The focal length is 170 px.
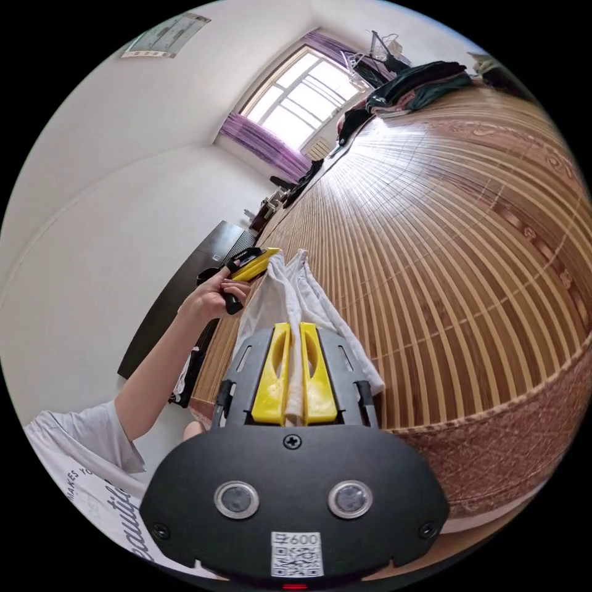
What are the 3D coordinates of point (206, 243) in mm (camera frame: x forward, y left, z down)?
(2238, 1236, -875)

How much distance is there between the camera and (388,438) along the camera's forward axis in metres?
0.041

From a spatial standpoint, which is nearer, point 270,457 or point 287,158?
point 270,457

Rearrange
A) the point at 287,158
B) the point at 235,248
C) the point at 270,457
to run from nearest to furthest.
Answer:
1. the point at 270,457
2. the point at 235,248
3. the point at 287,158

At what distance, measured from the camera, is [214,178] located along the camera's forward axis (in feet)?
9.564

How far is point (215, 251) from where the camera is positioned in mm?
2243

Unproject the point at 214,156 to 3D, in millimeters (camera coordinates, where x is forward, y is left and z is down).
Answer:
(3169, 1989, -3755)

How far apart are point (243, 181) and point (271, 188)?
88.0 centimetres

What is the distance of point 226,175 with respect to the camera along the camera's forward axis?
10.420 ft

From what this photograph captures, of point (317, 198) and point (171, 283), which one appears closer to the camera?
point (317, 198)

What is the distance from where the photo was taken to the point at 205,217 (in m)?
2.437

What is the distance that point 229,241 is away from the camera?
2.462 meters

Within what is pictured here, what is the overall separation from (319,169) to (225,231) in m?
1.807

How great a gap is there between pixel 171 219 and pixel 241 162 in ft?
10.659

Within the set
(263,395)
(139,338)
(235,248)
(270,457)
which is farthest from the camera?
(235,248)

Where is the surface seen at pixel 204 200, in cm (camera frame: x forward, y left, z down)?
(255.4, 158.3, -186.1)

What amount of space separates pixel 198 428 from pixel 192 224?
267.6 centimetres

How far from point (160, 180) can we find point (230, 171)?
1.828 meters

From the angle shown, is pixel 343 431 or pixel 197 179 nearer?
pixel 343 431

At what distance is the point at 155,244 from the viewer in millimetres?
1771

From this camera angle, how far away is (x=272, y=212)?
2622 millimetres

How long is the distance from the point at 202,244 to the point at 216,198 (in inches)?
50.72

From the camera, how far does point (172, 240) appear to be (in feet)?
6.417
